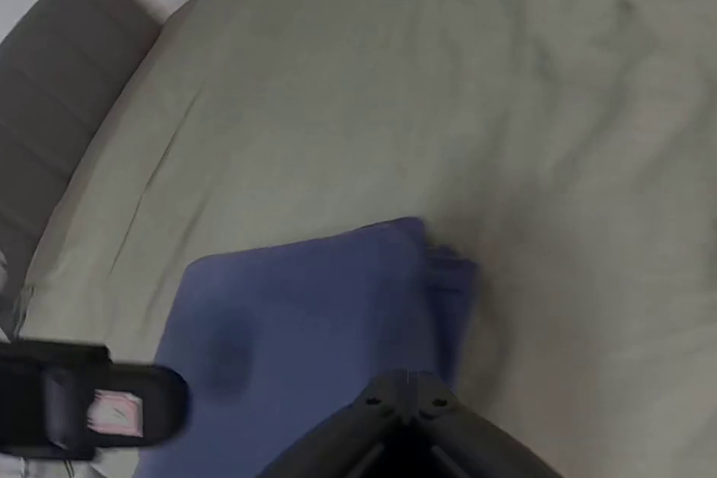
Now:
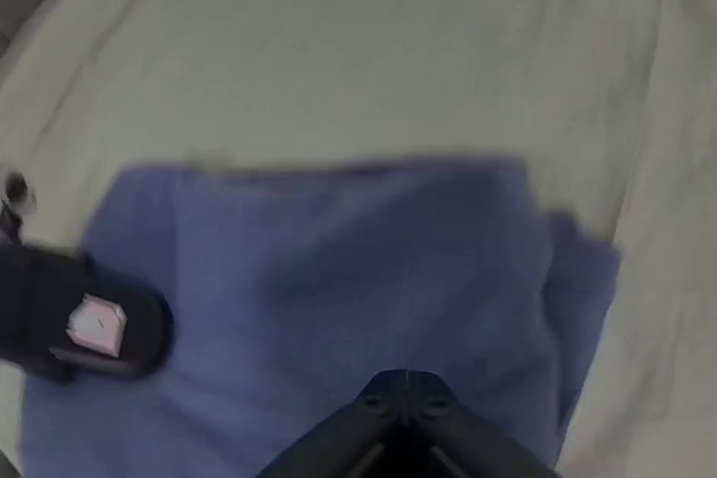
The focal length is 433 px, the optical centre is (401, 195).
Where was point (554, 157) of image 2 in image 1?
[437, 217]
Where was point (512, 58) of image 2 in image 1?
[413, 153]
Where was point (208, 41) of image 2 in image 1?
[228, 173]
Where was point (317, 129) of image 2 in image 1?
[300, 226]
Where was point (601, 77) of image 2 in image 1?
[470, 151]
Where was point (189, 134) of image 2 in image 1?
[224, 243]
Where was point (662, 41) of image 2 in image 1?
[516, 109]
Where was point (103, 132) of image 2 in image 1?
[165, 249]
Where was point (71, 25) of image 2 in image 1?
[121, 166]
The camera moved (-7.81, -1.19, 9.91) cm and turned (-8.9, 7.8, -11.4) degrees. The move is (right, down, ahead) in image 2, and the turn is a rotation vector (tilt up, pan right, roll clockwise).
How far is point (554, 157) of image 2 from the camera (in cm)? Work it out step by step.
In image 1: (437, 217)
Lens distortion: small
With the camera's turn undone = (437, 217) rotated by (8.9, -7.8, 11.4) degrees = (380, 151)
Parallax in x = 380 - 554 = -174 px
Pixels from centre = 380 - 401 = -21 px
Depth = (focal length * move right - pixels from centre * move ahead) / parallax = (433 * (-7.81) - (-21) * 9.91) / (-174) = (-3381.73 - (-208.11)) / (-174) = -3173.62 / (-174) = 18.2 cm
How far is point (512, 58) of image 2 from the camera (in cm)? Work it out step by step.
In image 1: (413, 153)
Lens distortion: too large to triangulate
Depth by eye ~ 20.5 cm
